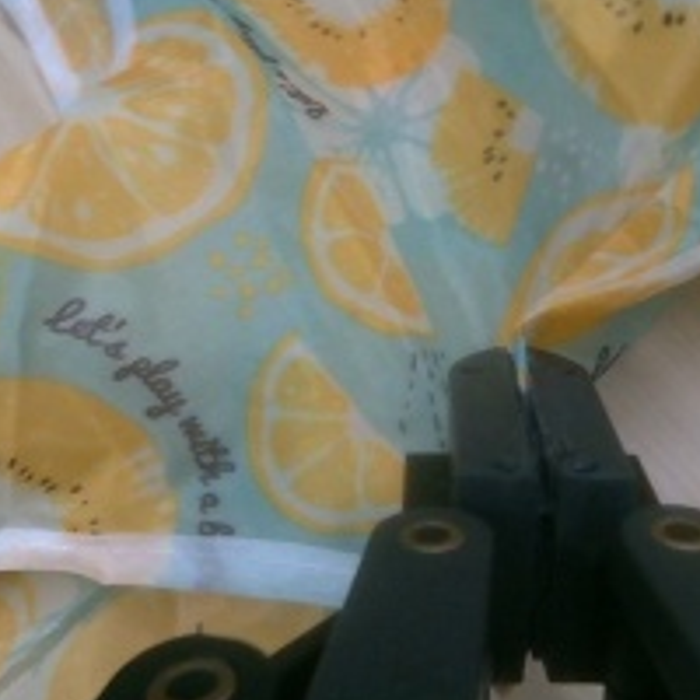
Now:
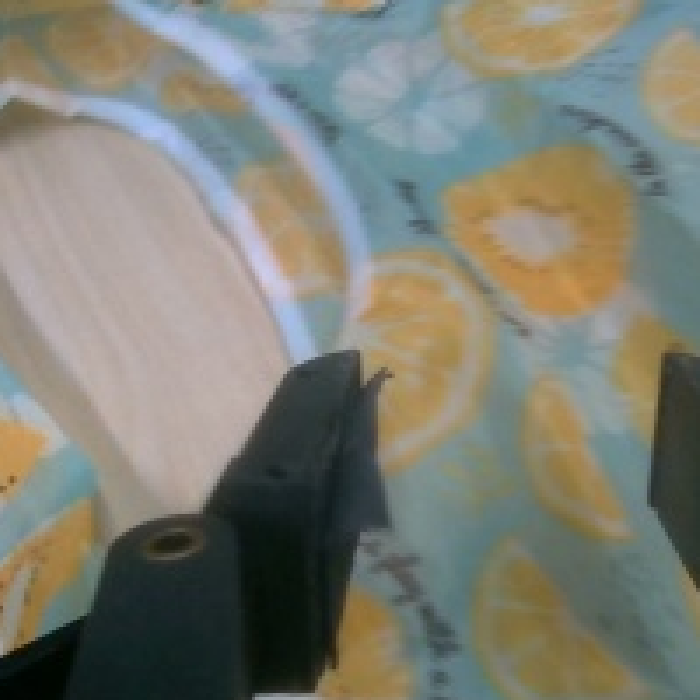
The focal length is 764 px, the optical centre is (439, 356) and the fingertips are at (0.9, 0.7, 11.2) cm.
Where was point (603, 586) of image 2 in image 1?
[399, 386]
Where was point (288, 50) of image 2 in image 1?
out of view
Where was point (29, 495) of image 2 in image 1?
out of view
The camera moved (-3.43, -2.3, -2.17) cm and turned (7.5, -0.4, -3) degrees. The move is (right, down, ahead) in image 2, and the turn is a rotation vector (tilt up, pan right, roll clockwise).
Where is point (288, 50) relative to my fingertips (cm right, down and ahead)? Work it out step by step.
Same point in image 1: out of view, so can't triangulate
Estimated depth: about 22.5 cm
Right of the camera = (x - centre x) * depth / focal length = (288 - 439) * 22.5 / 764 = -4.4 cm
Down from the camera = (y - centre y) * depth / focal length = (50 - 356) * 22.5 / 764 = -9.0 cm
From the fingertips = (right, down, depth) - fingertips = (-4.4, -9.0, 22.5) - (0.9, 0.7, 11.2) = (-5.3, -9.7, 11.3) cm
If I closed now, would that point be between the fingertips? no
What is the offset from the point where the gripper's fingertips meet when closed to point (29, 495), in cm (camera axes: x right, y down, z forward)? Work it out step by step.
Same point in image 1: out of view, so can't triangulate
Estimated depth: about 17.1 cm
Right of the camera = (x - centre x) * depth / focal length = (29 - 439) * 17.1 / 764 = -9.2 cm
Down from the camera = (y - centre y) * depth / focal length = (495 - 356) * 17.1 / 764 = 3.1 cm
From the fingertips = (right, down, depth) - fingertips = (-9.2, 3.1, 17.1) - (0.9, 0.7, 11.2) = (-10.1, 2.4, 5.9) cm
If I closed now, would that point be between the fingertips? no
